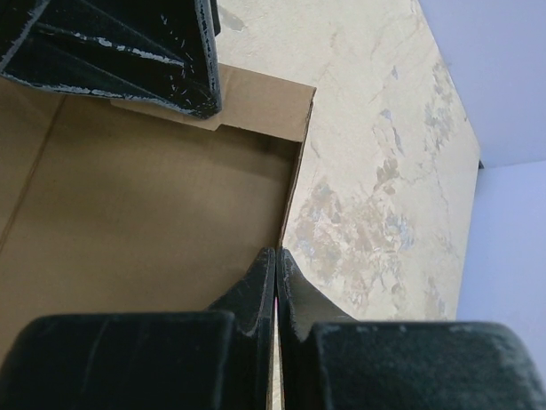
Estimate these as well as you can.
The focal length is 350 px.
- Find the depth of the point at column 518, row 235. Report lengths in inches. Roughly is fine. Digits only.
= 24
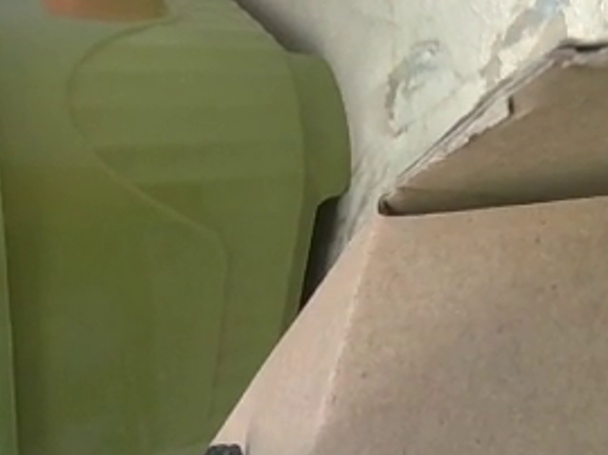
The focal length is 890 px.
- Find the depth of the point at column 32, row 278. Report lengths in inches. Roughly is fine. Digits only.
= 14
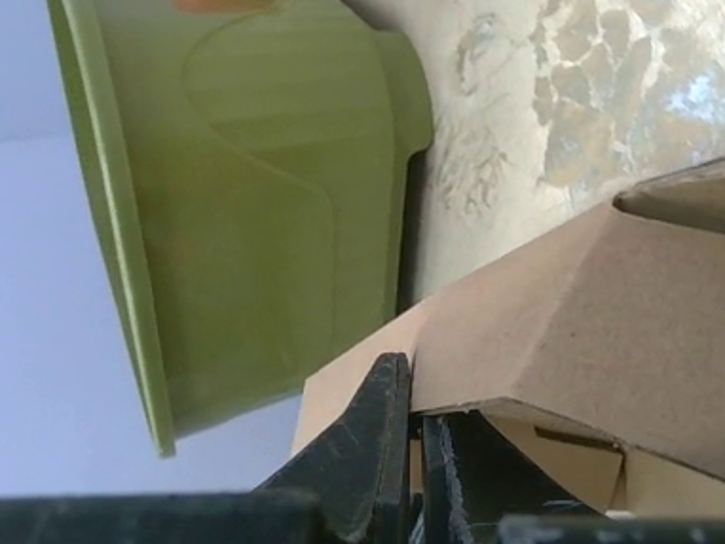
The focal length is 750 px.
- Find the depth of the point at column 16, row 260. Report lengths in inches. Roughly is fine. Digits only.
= 31
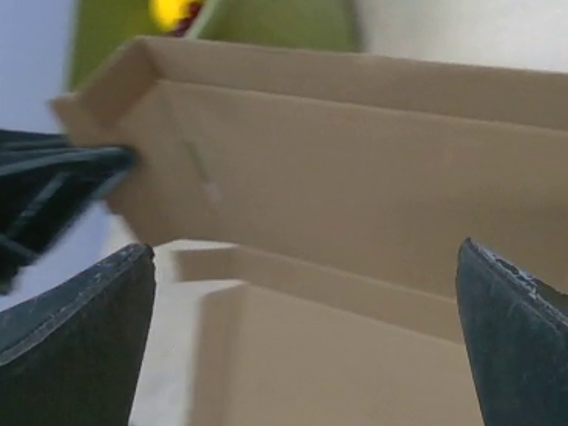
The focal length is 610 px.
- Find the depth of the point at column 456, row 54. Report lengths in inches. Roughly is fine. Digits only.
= 18
